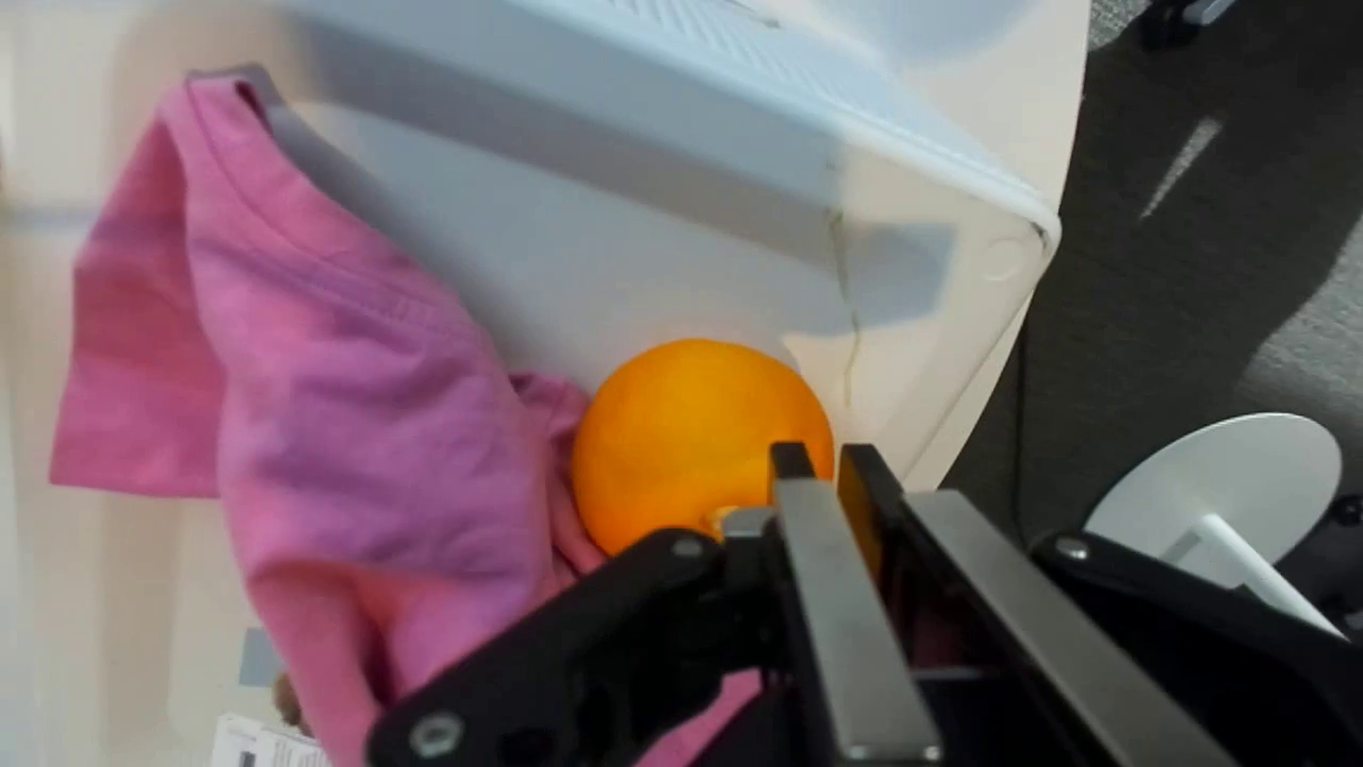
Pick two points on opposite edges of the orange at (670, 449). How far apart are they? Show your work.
True span ≈ 8.0 cm
Opposite edges: (574, 500), (804, 380)
Span in pixels = √((804 - 574)² + (500 - 380)²) = 259 px
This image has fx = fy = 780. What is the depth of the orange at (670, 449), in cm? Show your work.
Distance = focal length × true span / span in pixels = 780 × 8.0 / 259 = 24.1 cm
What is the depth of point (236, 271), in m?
0.18
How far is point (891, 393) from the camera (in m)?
0.26
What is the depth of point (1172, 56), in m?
1.14
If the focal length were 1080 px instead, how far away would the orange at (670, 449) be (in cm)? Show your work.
Distance = focal length × true span / span in pixels = 1080 × 8.0 / 259 = 33.4 cm
